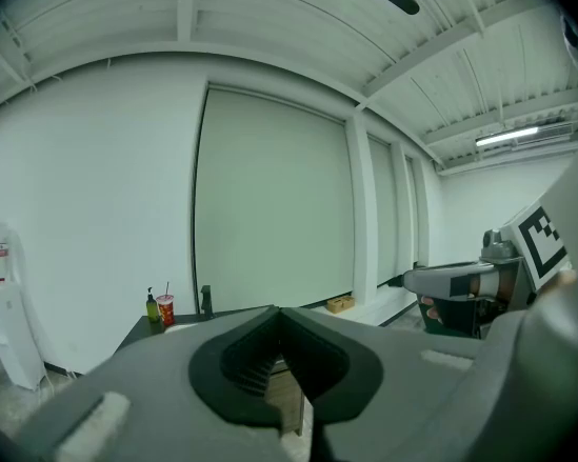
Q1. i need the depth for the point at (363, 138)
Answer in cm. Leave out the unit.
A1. 158.0

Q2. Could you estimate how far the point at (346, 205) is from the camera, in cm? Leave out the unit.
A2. 158.6

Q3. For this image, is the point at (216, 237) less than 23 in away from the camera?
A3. No.

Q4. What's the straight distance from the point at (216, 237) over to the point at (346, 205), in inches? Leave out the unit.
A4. 50.1

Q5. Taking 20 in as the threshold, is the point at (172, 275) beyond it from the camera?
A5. Yes.

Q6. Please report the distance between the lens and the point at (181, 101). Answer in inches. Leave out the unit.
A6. 29.9

